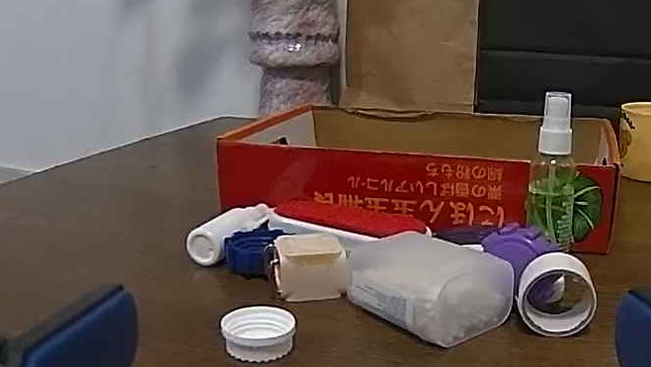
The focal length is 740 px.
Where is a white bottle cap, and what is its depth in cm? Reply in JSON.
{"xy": [260, 335], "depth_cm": 37.8}
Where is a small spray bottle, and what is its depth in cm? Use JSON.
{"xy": [553, 167], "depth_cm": 49.2}
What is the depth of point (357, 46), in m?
1.067
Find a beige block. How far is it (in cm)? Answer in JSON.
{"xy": [309, 266], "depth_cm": 45.9}
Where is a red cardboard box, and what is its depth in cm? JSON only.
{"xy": [418, 197], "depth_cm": 58.0}
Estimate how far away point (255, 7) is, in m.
1.038
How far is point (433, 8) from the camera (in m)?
1.007
